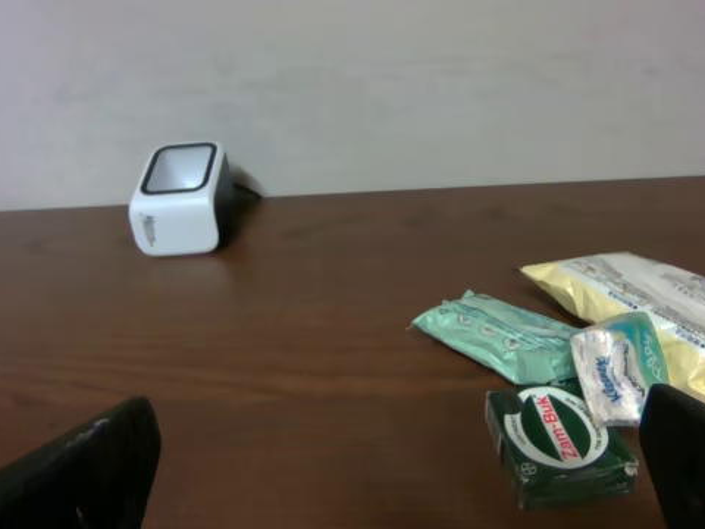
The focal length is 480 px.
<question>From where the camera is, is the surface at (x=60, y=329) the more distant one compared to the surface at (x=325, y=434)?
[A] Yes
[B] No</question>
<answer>[A] Yes</answer>
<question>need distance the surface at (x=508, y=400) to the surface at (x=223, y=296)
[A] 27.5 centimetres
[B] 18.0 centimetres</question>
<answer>[A] 27.5 centimetres</answer>
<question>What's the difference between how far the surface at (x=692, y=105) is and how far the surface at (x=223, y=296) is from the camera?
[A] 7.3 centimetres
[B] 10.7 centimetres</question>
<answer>[A] 7.3 centimetres</answer>
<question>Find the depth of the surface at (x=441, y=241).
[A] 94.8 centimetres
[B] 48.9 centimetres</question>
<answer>[B] 48.9 centimetres</answer>
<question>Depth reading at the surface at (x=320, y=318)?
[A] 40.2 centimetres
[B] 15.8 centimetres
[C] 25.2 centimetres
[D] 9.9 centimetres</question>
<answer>[A] 40.2 centimetres</answer>
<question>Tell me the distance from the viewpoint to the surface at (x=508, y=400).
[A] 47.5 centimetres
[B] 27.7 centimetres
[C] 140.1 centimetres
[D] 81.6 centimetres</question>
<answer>[B] 27.7 centimetres</answer>
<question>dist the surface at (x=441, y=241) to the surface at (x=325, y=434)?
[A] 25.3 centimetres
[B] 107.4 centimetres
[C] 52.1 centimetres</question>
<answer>[A] 25.3 centimetres</answer>
